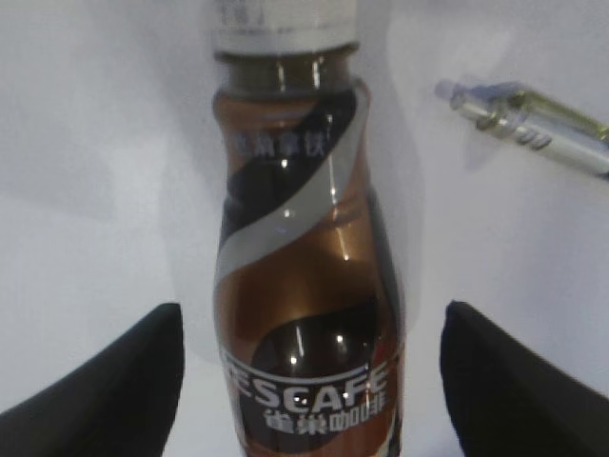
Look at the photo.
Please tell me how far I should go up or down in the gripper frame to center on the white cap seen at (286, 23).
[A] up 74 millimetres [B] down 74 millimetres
A
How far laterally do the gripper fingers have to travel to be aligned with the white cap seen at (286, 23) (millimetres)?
left 6 millimetres
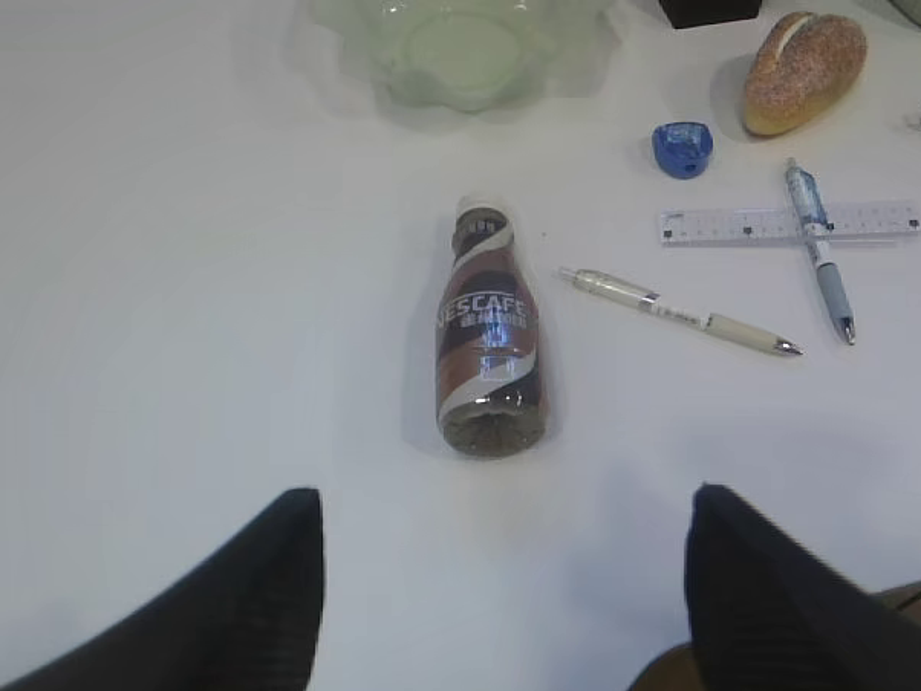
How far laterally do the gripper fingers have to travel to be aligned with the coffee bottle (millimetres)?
left 4 millimetres
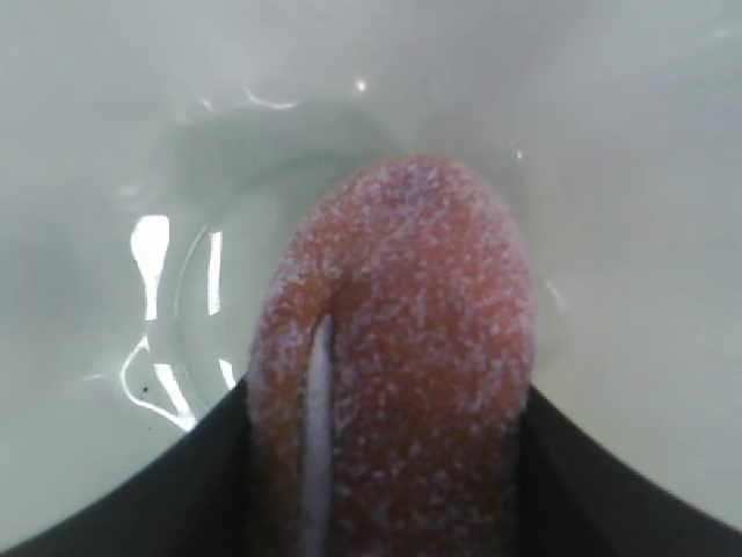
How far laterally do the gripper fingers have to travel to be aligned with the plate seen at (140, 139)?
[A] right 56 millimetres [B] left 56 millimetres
B
